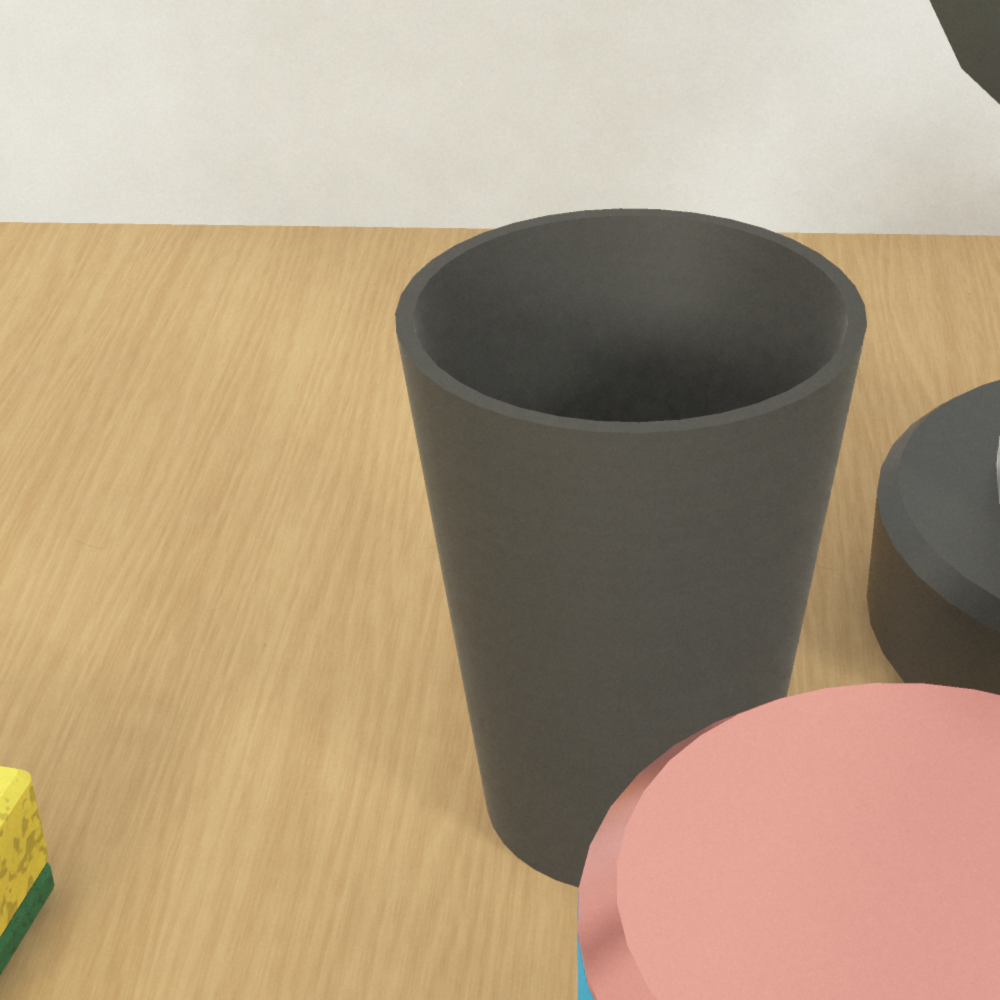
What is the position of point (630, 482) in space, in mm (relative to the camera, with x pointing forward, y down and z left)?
(286, -3, -19)

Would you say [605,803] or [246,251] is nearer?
[605,803]

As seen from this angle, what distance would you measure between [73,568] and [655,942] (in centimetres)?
27.2

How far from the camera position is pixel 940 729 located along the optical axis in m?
0.217

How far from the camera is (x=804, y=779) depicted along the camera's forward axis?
210mm

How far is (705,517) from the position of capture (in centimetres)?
29.2

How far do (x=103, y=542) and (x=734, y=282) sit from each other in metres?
0.177

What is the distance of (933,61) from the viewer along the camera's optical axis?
0.537 m

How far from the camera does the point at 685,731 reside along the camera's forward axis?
322 millimetres

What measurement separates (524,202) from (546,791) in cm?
27.4

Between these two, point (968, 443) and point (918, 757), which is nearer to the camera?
point (918, 757)

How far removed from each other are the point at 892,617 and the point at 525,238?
4.51 inches

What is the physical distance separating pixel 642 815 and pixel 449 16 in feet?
1.239

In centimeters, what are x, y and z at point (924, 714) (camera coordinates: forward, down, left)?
(21.9, 2.4, -4.8)

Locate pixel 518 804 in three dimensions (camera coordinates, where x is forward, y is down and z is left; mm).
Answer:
(345, 55, -3)

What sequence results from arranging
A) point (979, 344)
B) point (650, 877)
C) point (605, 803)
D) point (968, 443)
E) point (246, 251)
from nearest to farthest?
point (650, 877) → point (605, 803) → point (968, 443) → point (979, 344) → point (246, 251)

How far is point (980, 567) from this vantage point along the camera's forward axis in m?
0.369

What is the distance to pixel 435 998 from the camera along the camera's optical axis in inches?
12.94

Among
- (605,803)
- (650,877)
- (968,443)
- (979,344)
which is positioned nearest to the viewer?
(650,877)

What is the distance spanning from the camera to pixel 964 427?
1.348ft

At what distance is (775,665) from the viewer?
0.326 metres

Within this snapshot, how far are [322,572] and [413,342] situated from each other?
13.8cm
